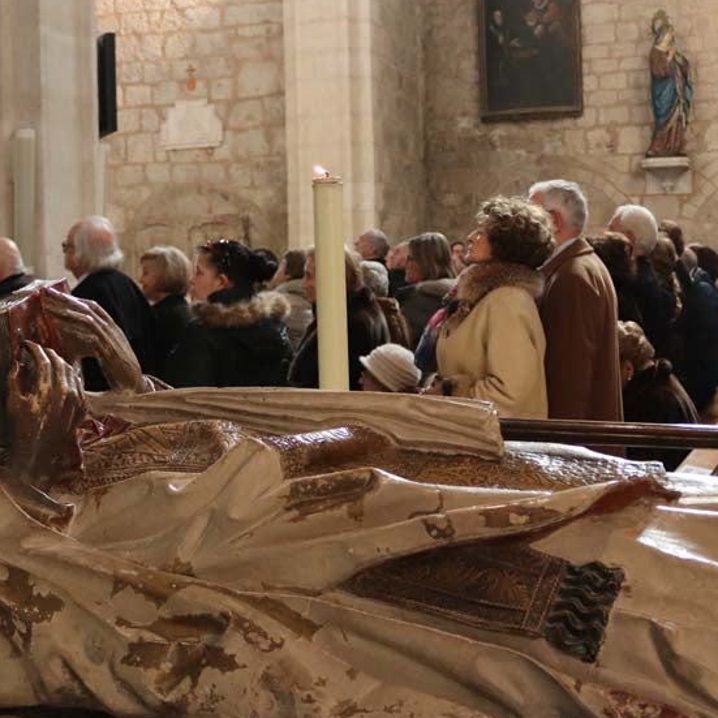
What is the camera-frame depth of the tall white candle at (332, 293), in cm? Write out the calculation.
Edges: (327, 170), (332, 390)
Actual size across the view ≈ 38.0 cm
Size in pixels = √((332 − 327)² + (390 − 170)²) = 220 px
Focal length ≈ 1280 px
Depth = focal length × actual size / size in pixels = 1280 × 38.0 / 220 = 221.1 cm
